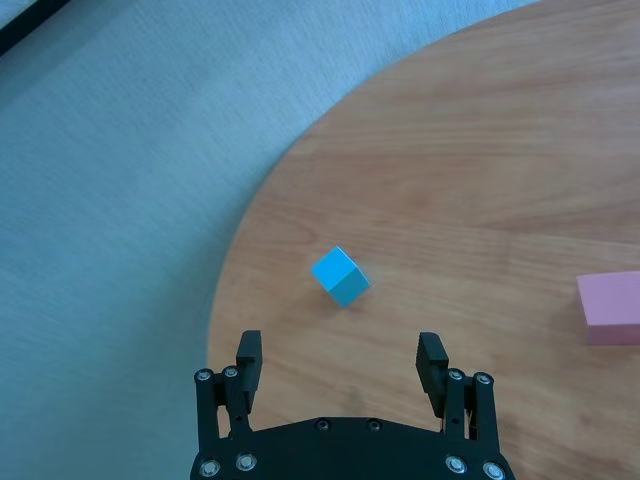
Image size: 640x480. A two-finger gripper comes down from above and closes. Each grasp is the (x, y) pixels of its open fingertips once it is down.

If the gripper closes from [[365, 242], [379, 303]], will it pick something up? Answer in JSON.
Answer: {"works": false, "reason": "slips"}

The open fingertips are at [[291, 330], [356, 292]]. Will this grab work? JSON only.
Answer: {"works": false, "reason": "finger_hits_object"}

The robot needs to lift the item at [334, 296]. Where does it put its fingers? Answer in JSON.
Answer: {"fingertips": [[320, 302], [368, 261]]}

